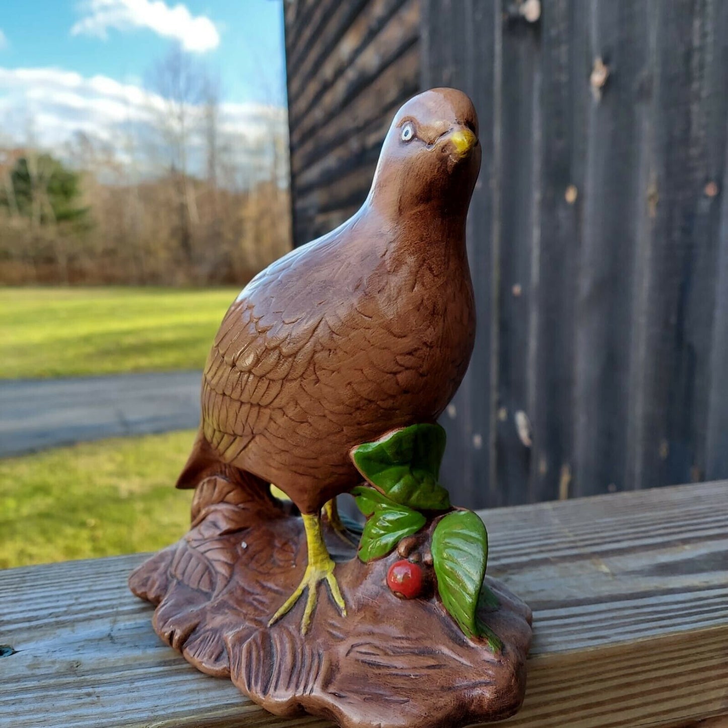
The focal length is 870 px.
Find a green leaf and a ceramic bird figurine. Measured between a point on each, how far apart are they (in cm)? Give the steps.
Green leaf: at (461, 566), depth: about 33.2 cm
Ceramic bird figurine: at (348, 332), depth: about 33.4 cm
Difference across the image: about 9.9 cm
Depth difference = 33.4 - 33.2 = 0.2 cm
Total distance = sqrt(difference across the image^2 + depth difference^2) = sqrt(9.9^2 + 0.2^2) = 9.9 cm
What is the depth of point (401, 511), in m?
0.357
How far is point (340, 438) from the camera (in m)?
0.347
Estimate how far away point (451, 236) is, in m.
0.343
